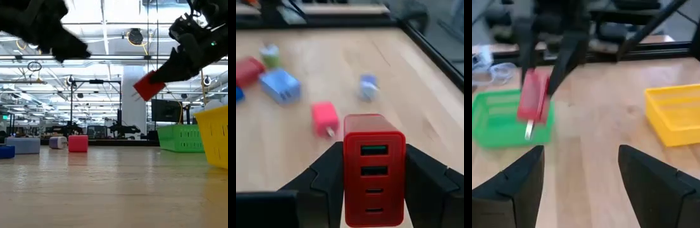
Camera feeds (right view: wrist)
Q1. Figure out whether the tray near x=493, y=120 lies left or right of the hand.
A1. Left.

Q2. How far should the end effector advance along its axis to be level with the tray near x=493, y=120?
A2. 29.8 centimeters.

